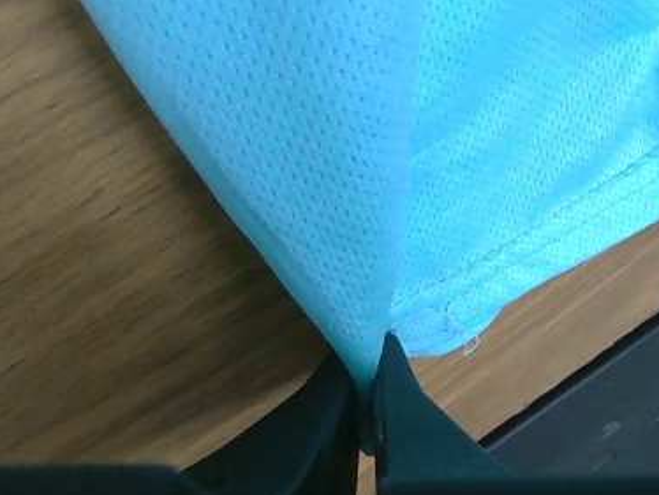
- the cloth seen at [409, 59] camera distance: 3.8 inches
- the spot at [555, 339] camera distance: 7.7 inches
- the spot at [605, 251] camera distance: 7.2 inches
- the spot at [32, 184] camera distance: 3.9 inches
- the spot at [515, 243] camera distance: 6.0 inches
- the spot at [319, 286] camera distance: 4.5 inches
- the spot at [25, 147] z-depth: 3.8 inches
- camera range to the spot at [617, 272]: 7.6 inches
